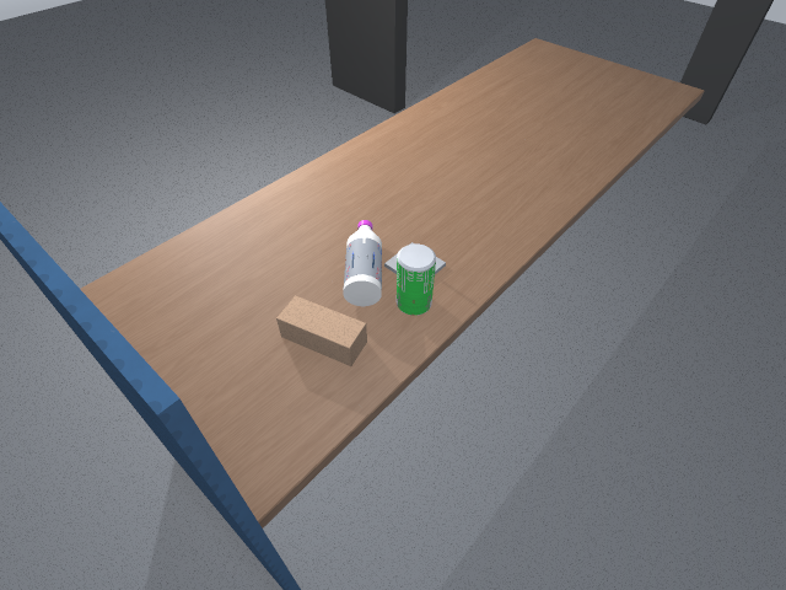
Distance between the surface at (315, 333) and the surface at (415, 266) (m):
0.198 m
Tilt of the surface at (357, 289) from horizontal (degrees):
90°
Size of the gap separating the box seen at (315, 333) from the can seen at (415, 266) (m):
0.090 m
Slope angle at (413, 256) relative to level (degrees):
0°
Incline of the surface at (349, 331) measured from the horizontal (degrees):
0°
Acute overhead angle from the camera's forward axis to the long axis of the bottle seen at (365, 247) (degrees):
1°
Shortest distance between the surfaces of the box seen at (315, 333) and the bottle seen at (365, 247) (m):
0.053 m
